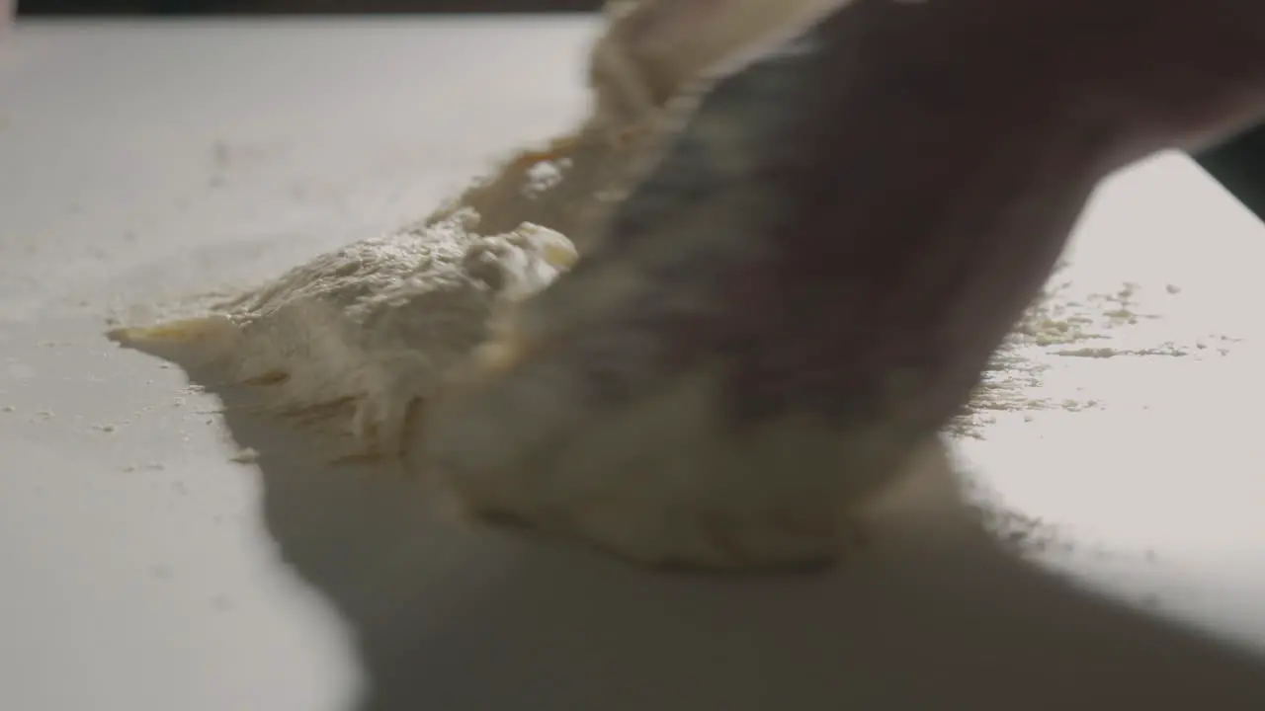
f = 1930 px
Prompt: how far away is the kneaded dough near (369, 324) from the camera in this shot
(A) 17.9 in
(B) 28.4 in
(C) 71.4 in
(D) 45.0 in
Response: A

